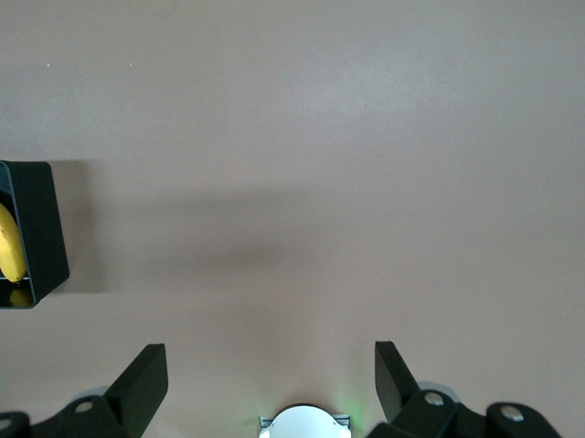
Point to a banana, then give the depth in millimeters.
(11, 243), 587 millimetres
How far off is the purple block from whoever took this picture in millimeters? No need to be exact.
Purple block not visible.
